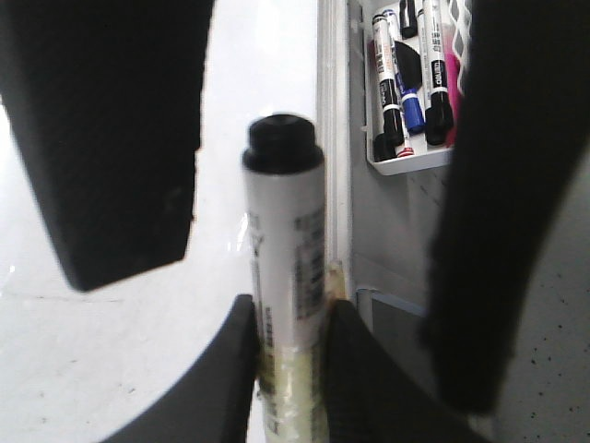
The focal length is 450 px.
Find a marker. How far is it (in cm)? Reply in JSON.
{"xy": [281, 232], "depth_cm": 8.7}
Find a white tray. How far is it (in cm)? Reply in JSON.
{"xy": [410, 161], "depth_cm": 40.3}
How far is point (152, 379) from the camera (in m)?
0.191
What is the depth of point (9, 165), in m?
0.210
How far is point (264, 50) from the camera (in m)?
0.260
